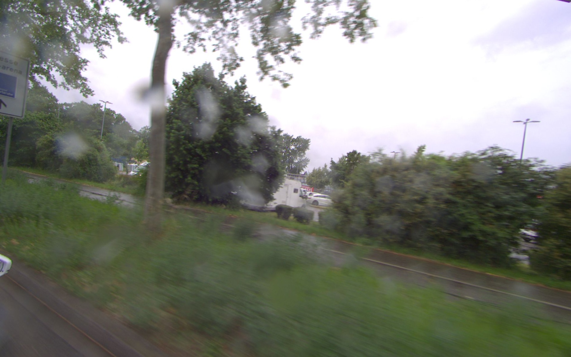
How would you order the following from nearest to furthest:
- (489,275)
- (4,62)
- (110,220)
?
(110,220) → (489,275) → (4,62)

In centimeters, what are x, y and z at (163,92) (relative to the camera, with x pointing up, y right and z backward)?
(165, -227, -539)

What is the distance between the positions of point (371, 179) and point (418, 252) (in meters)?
2.94

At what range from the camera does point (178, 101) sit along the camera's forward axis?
13.9 metres

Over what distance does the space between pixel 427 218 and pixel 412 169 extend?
157cm

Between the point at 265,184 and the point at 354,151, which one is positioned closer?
the point at 265,184

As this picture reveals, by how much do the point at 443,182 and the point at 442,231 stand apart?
1423 millimetres

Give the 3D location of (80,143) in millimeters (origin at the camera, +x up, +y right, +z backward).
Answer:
(3027, -15026, -21388)

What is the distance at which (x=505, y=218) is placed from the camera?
8321 mm

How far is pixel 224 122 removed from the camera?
571 inches

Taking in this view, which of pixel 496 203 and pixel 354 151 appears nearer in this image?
pixel 496 203

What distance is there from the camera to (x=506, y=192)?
8387 millimetres

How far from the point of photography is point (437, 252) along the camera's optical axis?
9.41m

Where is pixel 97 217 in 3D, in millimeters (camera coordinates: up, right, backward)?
(-642, -4044, -6285)

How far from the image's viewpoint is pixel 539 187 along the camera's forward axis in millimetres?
8167

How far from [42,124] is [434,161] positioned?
31.9 meters

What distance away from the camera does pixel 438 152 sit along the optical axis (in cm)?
1093

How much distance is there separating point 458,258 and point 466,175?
94.9 inches

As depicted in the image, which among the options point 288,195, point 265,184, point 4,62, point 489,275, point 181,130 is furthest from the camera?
point 288,195

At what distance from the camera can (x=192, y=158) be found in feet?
44.1

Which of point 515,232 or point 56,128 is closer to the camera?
point 515,232

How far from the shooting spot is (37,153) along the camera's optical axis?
2664cm

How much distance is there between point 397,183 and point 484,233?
2719mm
